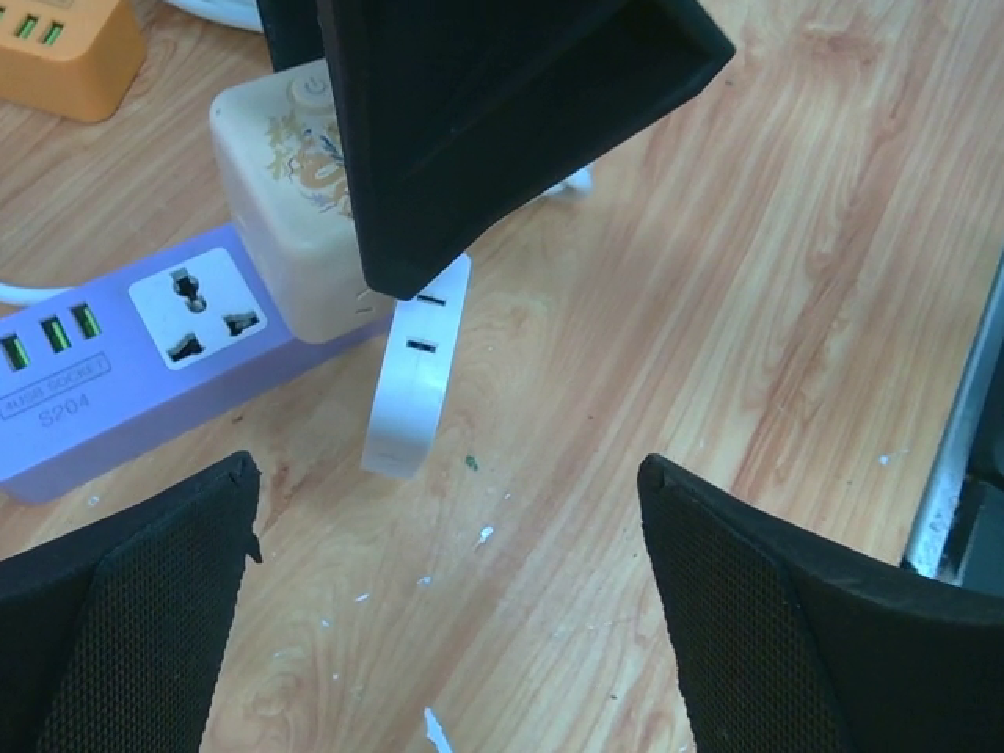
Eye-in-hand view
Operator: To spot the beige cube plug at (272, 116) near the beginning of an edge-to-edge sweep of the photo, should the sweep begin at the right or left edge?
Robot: left
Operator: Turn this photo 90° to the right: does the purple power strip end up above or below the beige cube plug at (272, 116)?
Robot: above
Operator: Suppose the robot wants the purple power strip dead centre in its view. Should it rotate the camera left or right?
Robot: left
